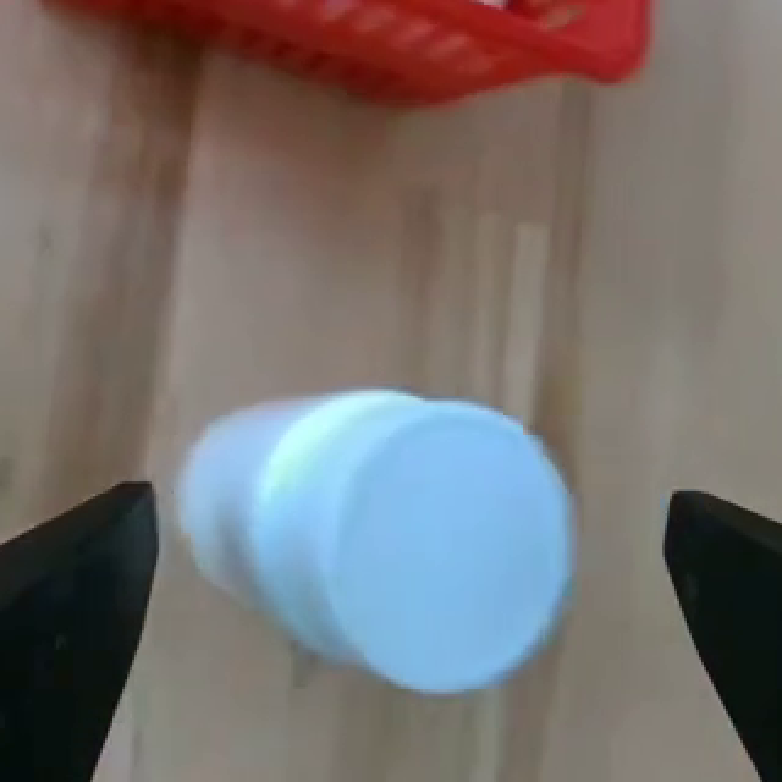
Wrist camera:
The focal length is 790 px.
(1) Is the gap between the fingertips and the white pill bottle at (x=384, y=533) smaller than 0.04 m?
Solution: Yep.
